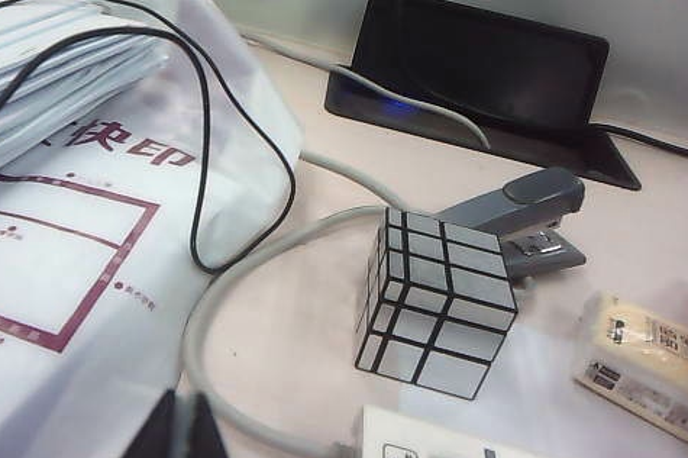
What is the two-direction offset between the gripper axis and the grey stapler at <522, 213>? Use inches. Right: 6.4 inches, down: 5.4 inches.
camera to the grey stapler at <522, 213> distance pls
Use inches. 14.7 inches.
